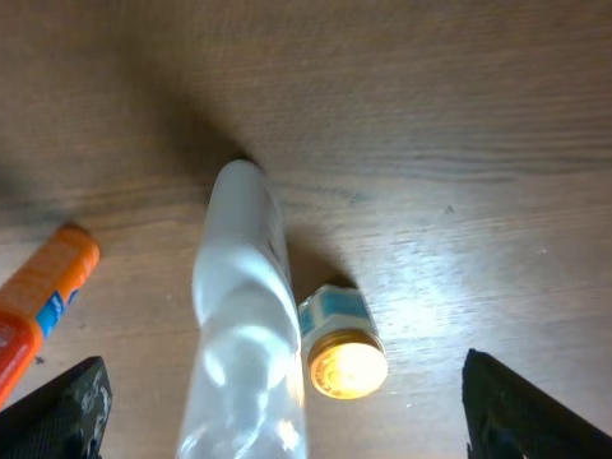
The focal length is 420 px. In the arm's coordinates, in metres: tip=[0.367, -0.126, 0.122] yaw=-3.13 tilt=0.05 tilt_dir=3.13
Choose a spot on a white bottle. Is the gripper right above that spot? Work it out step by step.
White bottle: at (244, 420)
Where the gripper would land: (265, 313)
Gap right in the picture ≈ -0.006 m
Gap up in the picture ≈ -0.014 m
Picture right, in the arm's axes = (cos(yaw), sin(yaw)) = (cos(-3.13), sin(-3.13)) = (-1.000, -0.012)
Picture up, in the arm's axes = (-sin(yaw), cos(yaw)) = (0.012, -1.000)
Move = gap right · picture right + gap up · picture up = -0.006 · (-1.000, -0.012) + (-0.014) · (0.012, -1.000) = (0.006, 0.014) m
New position = tip + move = (0.367, -0.126) + (0.006, 0.014) = (0.373, -0.112) m
Distance to move = √(0.006² + 0.014²) = 0.015 m
Lined up (within 0.02 m)? 0.015 < 0.02, so yes
